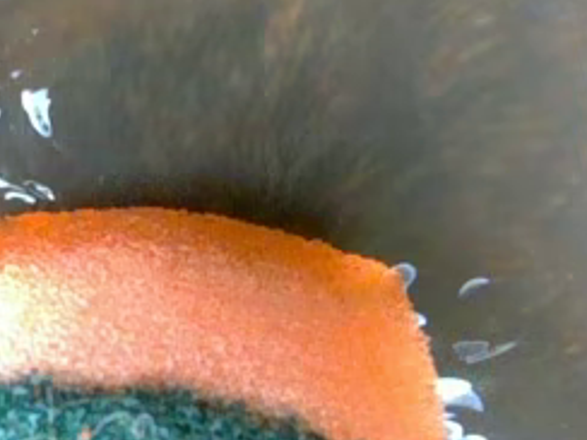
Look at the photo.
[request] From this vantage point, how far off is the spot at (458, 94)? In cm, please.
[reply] 8.5 cm
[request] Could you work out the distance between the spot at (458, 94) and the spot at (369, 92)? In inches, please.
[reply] 0.3 in
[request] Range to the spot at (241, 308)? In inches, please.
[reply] 2.4 in
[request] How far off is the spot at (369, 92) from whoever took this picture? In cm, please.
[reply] 8.4 cm
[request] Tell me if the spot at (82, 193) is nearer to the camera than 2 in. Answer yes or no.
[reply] No
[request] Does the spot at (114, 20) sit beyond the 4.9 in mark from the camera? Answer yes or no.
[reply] No
